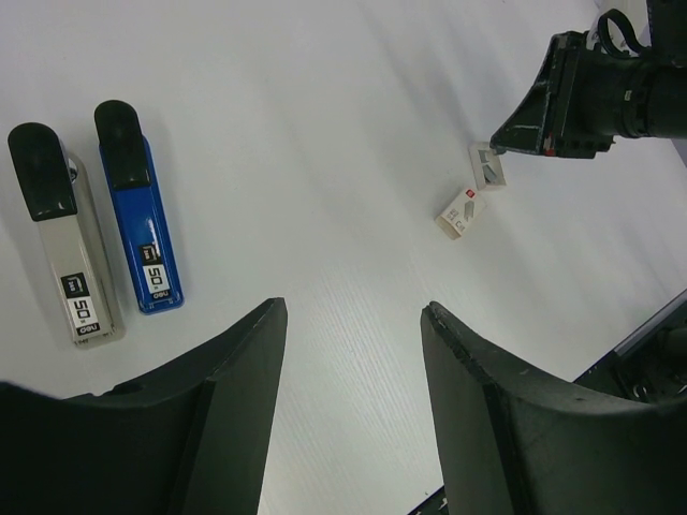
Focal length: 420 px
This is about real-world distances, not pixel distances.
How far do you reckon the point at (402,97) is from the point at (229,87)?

approx. 18.4 centimetres

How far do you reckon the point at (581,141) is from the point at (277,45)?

approx. 30.0 centimetres

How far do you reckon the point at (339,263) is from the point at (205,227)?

approx. 12.0 centimetres

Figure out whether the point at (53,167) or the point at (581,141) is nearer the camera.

the point at (53,167)

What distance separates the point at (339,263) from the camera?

approx. 38.2 centimetres

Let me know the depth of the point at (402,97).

approx. 45.7 centimetres

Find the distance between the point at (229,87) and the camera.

approx. 38.5 centimetres

